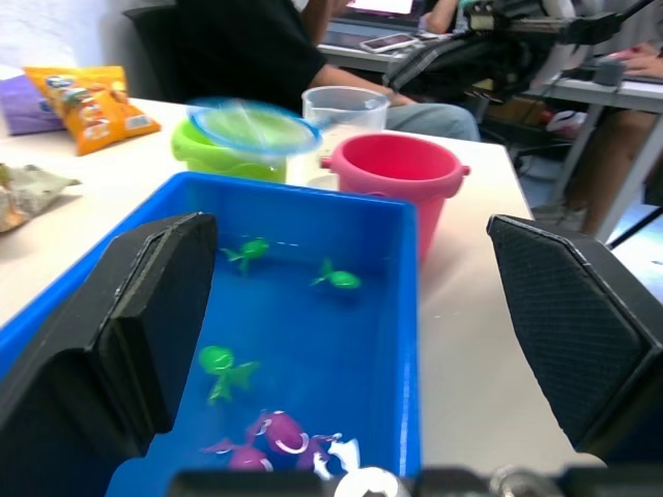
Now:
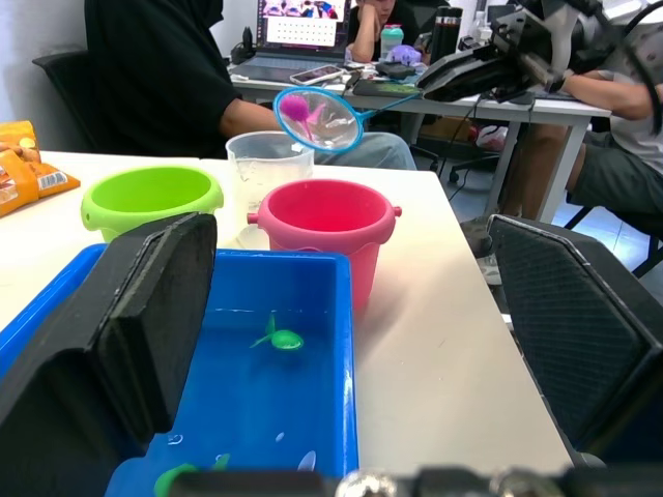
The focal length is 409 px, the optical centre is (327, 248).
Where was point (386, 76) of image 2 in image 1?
hidden
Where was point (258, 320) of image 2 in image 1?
[319, 257]
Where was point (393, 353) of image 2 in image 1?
[447, 305]
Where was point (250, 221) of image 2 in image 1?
[322, 165]
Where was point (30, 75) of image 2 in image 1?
[120, 26]
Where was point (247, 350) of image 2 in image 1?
[310, 283]
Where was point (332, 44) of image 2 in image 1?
[407, 11]
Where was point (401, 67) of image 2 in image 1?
hidden
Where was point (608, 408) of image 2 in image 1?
on the gripper
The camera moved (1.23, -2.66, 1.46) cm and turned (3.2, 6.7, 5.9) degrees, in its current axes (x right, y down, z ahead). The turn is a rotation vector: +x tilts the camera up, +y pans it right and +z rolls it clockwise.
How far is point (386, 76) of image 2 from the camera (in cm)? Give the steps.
In image 1: hidden, so can't triangulate
Estimated depth ≈ 128.0 cm
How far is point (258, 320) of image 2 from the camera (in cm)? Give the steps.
In image 1: (319, 257)
Lens distortion: small
Without the rotation = (319, 257) rotated by (-3.2, -6.7, -5.9) degrees = (273, 283)
Shift in y = 283 - 320 = -37 px
Pixels from centre = 283 - 248 = 35 px
Depth = (focal length * move down - pixels from centre * move ahead) / shift = (409 * (-2.66) - 35 * 1.46) / (-37) = (-1087.94 - 51.1) / (-37) = -1139.04 / (-37) = 30.8 cm
